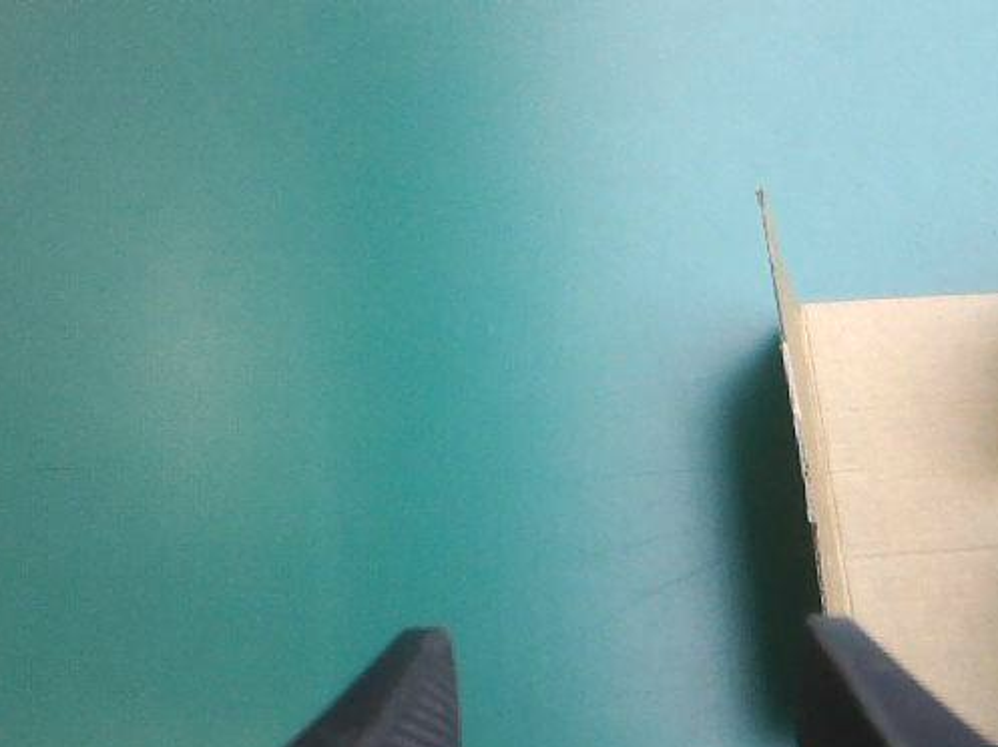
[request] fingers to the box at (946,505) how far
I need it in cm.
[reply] About 29.2 cm
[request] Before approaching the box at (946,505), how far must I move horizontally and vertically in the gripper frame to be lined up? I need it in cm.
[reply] Right by 12.7 cm, down by 9.0 cm
